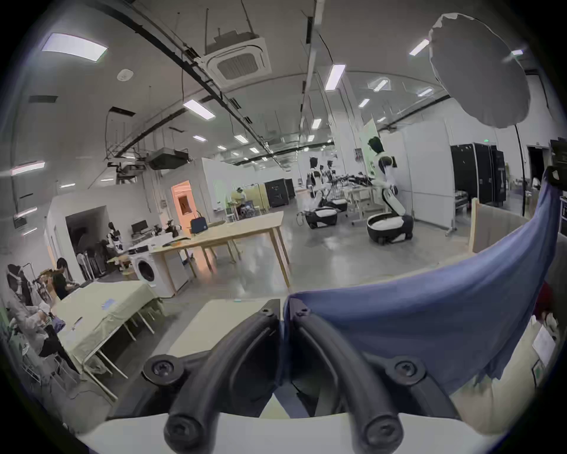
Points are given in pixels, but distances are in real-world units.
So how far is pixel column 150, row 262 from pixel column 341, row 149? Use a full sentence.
Taking depth into account, pixel column 150, row 262 and pixel column 341, row 149 are 5.79 m apart.
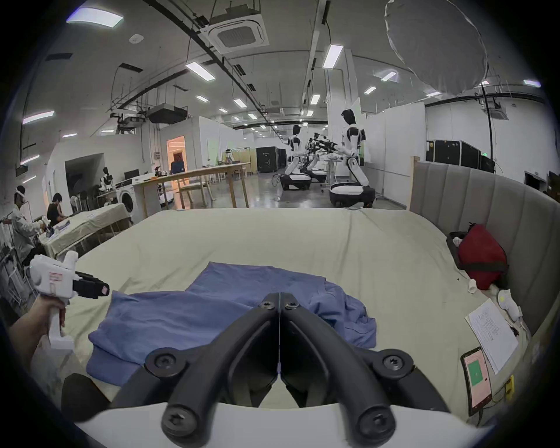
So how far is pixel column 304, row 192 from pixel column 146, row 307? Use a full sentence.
Taking depth into account, pixel column 304, row 192 and pixel column 146, row 307 are 3.63 m apart.
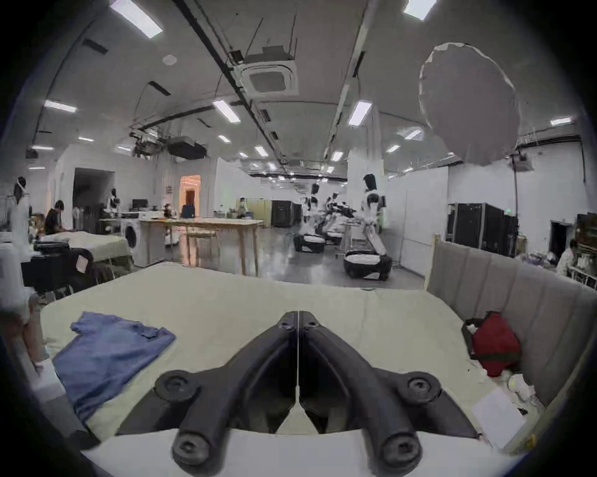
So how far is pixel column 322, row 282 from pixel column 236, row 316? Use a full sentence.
Taking depth into account, pixel column 322, row 282 and pixel column 236, row 316 are 1.74 m apart.
